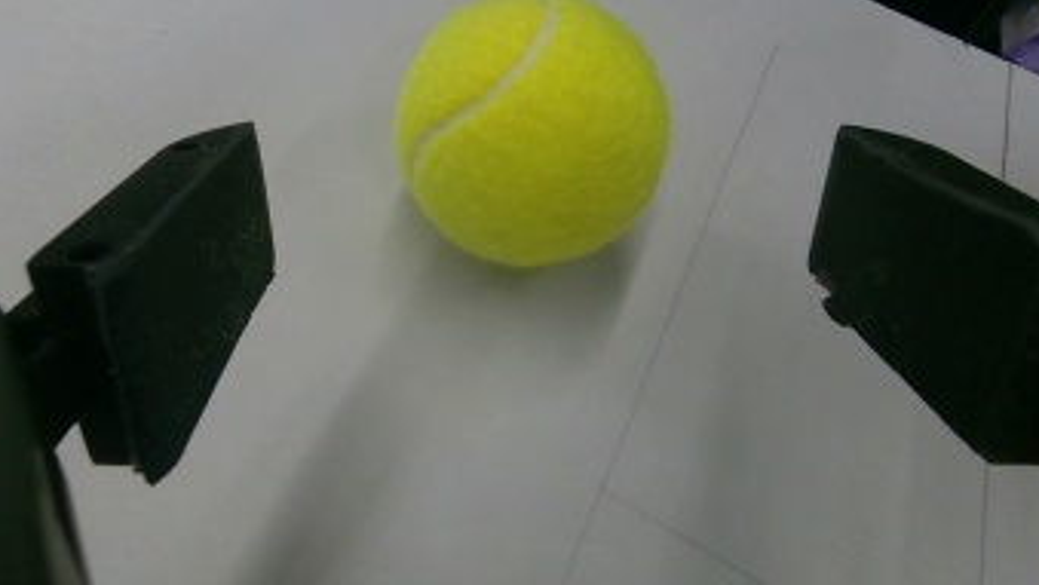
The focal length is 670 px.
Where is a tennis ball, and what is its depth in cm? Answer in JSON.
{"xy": [534, 114], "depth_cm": 13.5}
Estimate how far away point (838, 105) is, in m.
0.249
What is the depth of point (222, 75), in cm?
19.9
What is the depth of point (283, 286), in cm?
16.7
